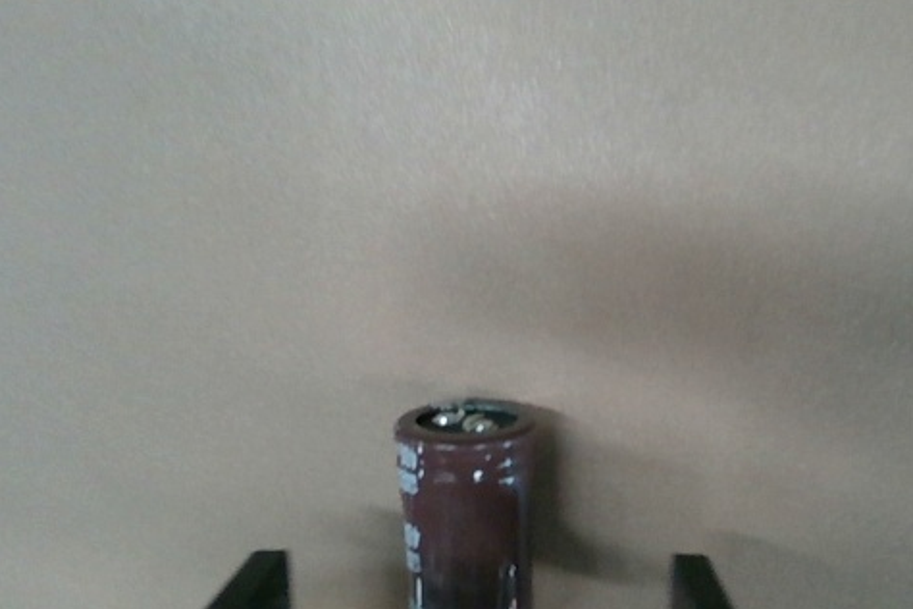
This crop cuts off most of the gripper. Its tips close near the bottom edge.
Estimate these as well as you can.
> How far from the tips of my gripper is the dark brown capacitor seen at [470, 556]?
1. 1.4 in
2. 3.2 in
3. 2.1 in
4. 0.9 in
4.
